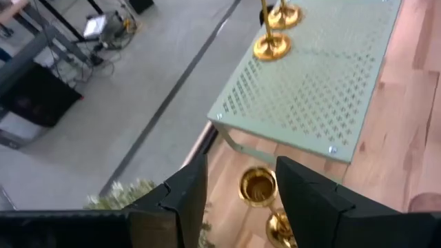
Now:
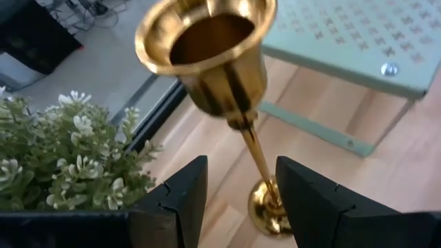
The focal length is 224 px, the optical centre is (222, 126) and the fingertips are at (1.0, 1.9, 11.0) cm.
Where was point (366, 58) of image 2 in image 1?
[320, 142]
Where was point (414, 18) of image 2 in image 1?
[342, 118]
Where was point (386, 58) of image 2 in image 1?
[330, 142]
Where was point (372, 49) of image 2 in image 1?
[322, 137]
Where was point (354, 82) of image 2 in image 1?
[315, 155]
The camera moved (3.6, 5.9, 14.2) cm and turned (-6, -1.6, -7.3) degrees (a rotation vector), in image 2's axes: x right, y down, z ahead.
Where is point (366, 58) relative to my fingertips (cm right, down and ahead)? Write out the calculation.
Match in image 1: (320, 142)
Lens distortion: small
Without the rotation = (320, 142) rotated by (6, 1.6, 7.3) degrees = (326, 131)
Disparity in y = 131 - 58 = 73 px
Pixels from centre = 131 - 126 = 5 px
Depth = (focal length × move down - pixels from centre × move ahead) / disparity = (224 × 5.9 - 5 × 14.2) / 73 = (1321.6 - 71) / 73 = 1250.6 / 73 = 17.1 cm
Right of the camera ≈ 11.1 cm
Down from the camera ≈ -5.3 cm
From the fingertips = (right, down, depth) - fingertips = (11.1, -5.3, 17.1) - (1.0, 1.9, 11.0) = (10.1, -7.2, 6.1) cm
Between the fingers? no
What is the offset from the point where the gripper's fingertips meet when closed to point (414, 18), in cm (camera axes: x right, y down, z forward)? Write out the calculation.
Match in image 1: (342, 118)
Lens distortion: small
Without the rotation = (342, 118) rotated by (6, 1.6, 7.3) degrees = (352, 110)
Disparity in y = 110 - 18 = 92 px
Pixels from centre = 110 - 126 = -16 px
Depth = (focal length × move down - pixels from centre × move ahead) / disparity = (224 × 5.9 - (-16) × 14.2) / 92 = (1321.6 - (-227.2)) / 92 = 1548.8 / 92 = 16.8 cm
Right of the camera ≈ 14.6 cm
Down from the camera ≈ -8.2 cm
From the fingertips = (right, down, depth) - fingertips = (14.6, -8.2, 16.8) - (1.0, 1.9, 11.0) = (13.6, -10.1, 5.8) cm
Between the fingers? no
